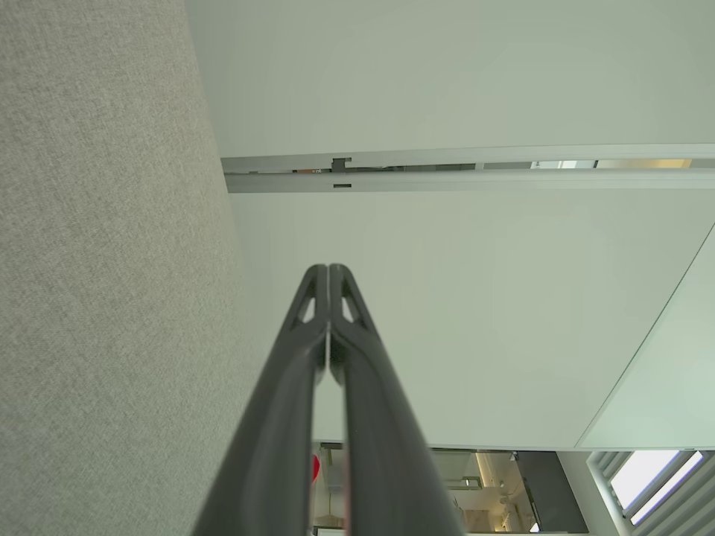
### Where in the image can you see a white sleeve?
I'd need a view that shows the white sleeve, and this one doesn't.

